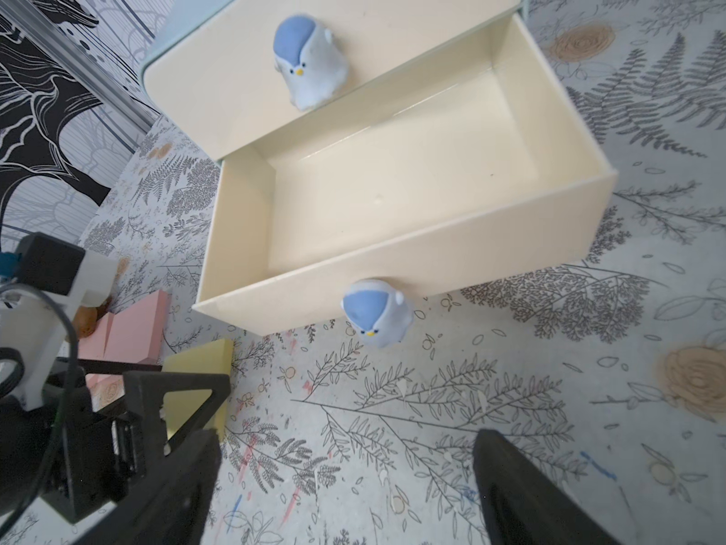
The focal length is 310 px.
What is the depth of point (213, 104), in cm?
15.8
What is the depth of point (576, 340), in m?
0.160
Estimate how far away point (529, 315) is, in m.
0.175
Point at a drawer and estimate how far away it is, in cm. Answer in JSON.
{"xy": [442, 182], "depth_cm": 17.0}
